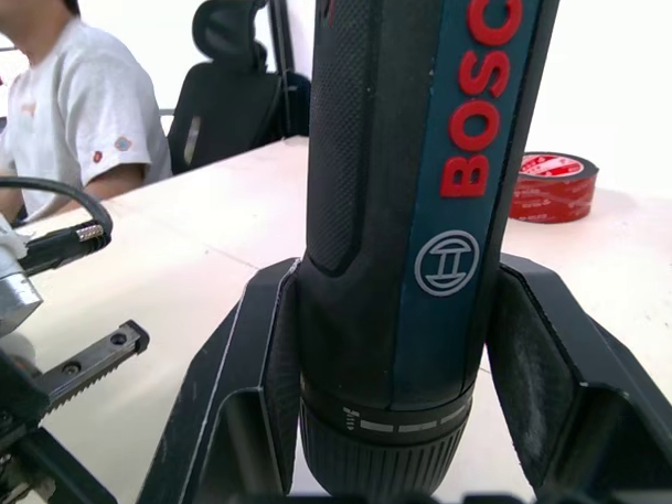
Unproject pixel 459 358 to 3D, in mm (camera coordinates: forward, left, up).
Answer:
(78, -22, -19)

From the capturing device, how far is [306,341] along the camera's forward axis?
8.2 centimetres

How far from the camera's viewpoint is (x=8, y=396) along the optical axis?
4.55 inches

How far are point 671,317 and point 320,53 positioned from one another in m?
0.34

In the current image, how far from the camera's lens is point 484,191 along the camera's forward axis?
66 mm

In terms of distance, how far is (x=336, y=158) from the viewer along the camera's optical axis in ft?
0.22

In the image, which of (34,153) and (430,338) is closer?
(430,338)

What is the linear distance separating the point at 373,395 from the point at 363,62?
5.6 cm

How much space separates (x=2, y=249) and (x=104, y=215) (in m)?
0.03

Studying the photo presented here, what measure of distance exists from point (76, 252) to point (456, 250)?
0.10 meters

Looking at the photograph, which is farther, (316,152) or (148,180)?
(148,180)

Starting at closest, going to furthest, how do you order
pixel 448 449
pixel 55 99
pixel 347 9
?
pixel 347 9
pixel 448 449
pixel 55 99

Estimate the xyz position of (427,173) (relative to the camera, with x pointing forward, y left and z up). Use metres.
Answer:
(0.062, -0.013, 0.011)

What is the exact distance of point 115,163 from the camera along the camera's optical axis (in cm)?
75.6

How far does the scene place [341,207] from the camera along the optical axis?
0.07 m

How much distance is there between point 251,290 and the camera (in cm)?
7.8

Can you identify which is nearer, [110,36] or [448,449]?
[448,449]

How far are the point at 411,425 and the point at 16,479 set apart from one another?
0.12m

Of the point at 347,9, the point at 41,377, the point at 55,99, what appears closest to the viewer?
the point at 347,9

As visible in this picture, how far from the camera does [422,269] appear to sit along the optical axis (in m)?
0.07

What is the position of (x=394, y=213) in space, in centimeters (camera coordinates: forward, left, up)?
(6.4, -0.9, 0.6)

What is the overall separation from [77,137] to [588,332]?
91.9 centimetres

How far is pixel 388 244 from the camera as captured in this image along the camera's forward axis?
66 millimetres
